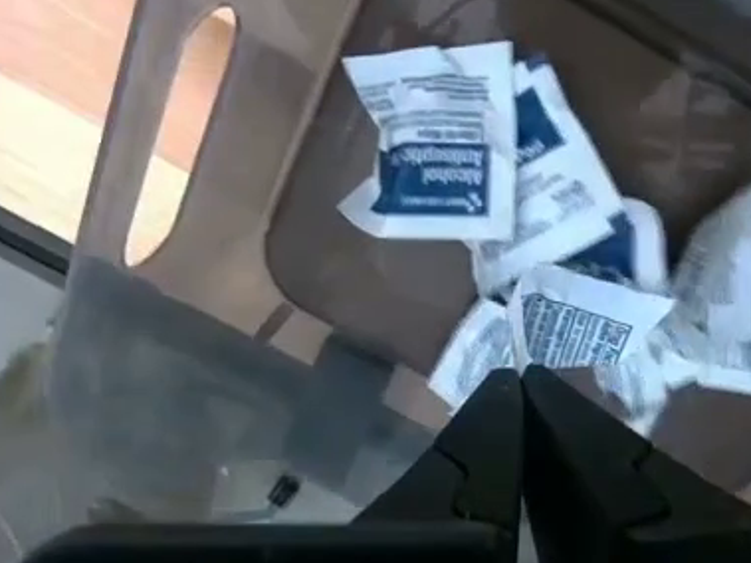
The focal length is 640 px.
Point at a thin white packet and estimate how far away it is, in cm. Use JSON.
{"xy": [583, 318], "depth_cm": 17.3}
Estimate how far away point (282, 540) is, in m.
0.034
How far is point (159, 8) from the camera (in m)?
0.174
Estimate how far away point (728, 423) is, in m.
0.199
